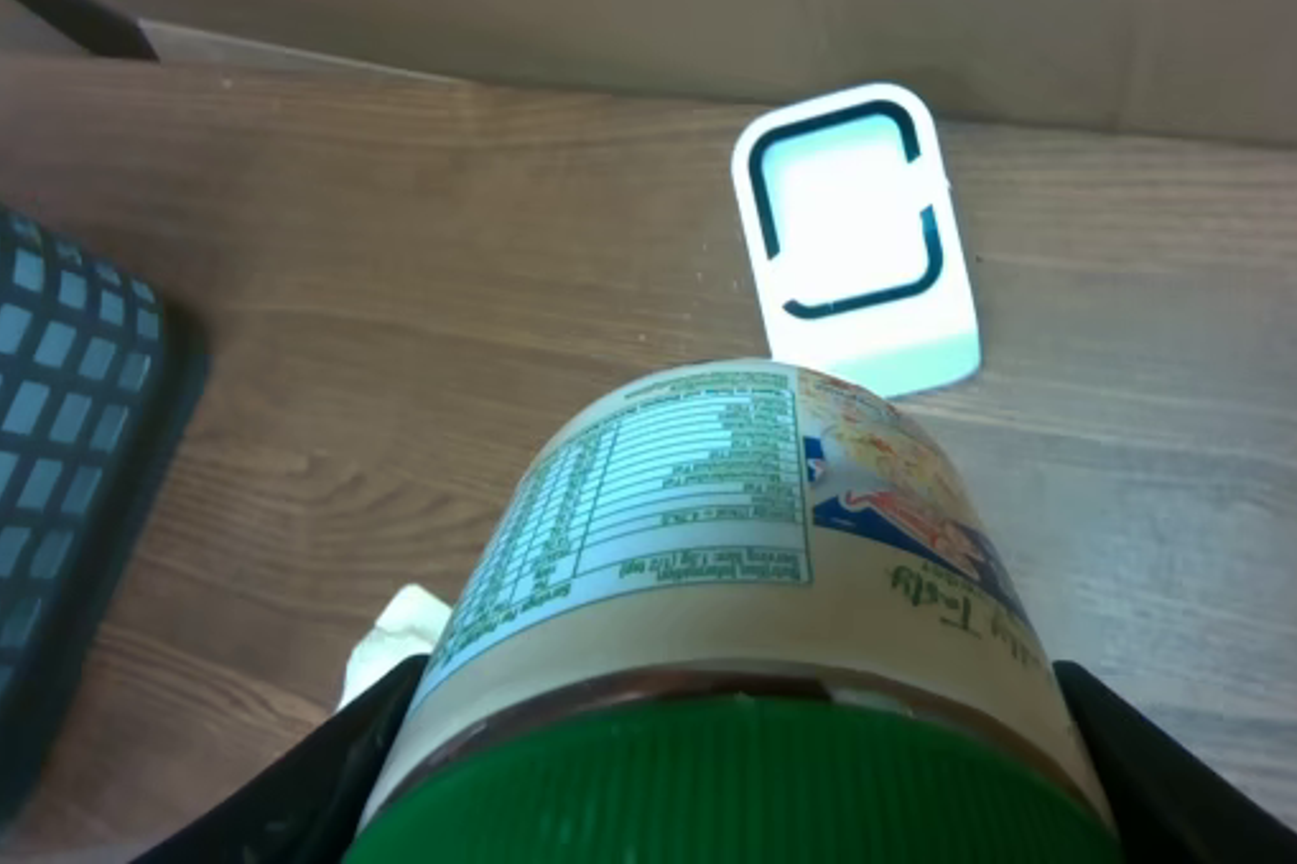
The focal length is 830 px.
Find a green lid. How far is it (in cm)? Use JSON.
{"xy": [704, 778], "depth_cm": 5.8}
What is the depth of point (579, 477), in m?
0.094
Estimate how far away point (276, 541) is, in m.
0.476
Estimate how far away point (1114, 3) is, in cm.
34.4
